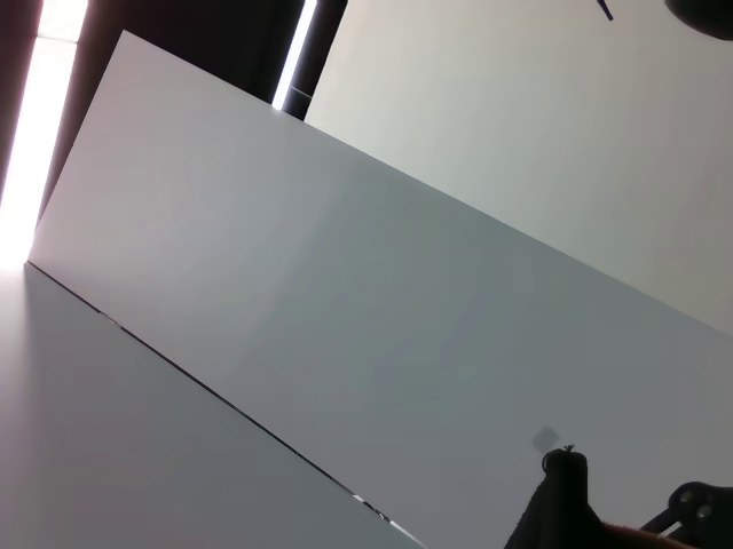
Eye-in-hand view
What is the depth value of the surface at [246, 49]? I'd estimate 288.8 cm.
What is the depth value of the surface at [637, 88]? I'd estimate 166.9 cm.
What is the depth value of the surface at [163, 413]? I'd estimate 84.9 cm.
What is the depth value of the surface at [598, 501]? I'd estimate 71.5 cm.
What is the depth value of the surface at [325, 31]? I'd estimate 278.7 cm.
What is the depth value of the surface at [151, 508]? I'd estimate 71.4 cm.
